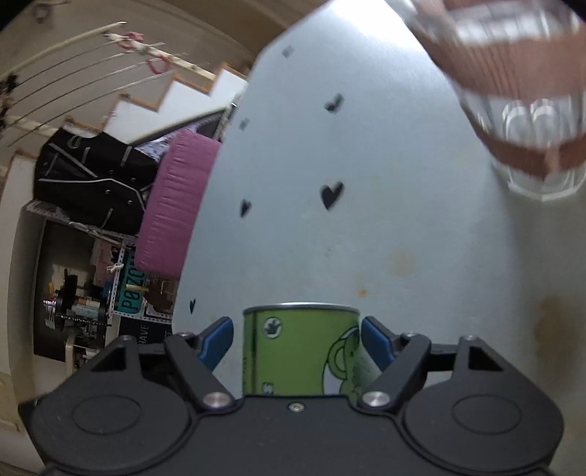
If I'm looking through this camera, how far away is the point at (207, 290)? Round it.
about 0.38 m
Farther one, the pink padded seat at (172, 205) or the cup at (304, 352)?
the pink padded seat
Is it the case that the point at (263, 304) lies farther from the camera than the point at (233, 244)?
nope
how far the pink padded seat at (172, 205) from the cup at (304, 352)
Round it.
about 1.18 m
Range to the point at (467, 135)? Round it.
about 0.14 m
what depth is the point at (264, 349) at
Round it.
about 0.12 m
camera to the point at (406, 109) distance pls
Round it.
about 0.18 m
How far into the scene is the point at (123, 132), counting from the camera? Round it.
about 1.04 m
